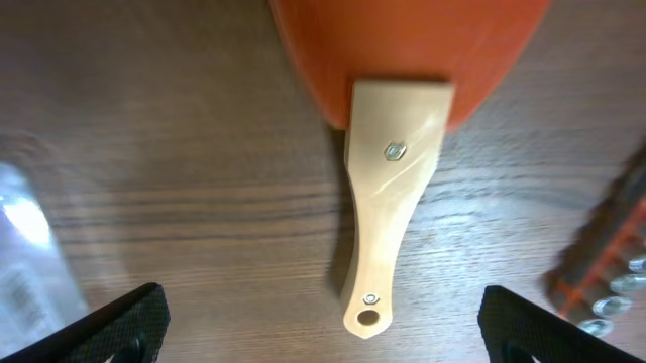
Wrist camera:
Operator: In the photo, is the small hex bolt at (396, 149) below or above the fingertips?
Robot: The small hex bolt at (396, 149) appears above the fingertips in the photo.
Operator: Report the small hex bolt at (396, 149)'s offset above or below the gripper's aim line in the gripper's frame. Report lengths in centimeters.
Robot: The TCP, moving up or down in the gripper frame to center on the small hex bolt at (396, 149), needs to go 3.1 cm up.
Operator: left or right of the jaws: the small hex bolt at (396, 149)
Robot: Right, I think.
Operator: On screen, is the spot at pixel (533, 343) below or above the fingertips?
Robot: In the image, the spot at pixel (533, 343) is below the fingertips.
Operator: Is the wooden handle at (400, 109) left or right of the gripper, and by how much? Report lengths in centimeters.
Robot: About 2.8 cm to the right, I think.
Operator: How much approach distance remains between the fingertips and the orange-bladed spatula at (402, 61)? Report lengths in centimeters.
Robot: Close to 4.9 cm.
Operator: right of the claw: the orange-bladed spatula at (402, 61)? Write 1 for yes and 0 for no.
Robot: 1
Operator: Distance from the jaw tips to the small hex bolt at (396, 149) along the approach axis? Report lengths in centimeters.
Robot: Roughly 4.4 cm.
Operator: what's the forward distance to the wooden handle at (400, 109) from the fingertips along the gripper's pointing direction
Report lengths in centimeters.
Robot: 4.4 cm forward.
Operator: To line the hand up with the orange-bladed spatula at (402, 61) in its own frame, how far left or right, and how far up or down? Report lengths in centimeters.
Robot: It's 2.8 cm to the right and 6.2 cm up.
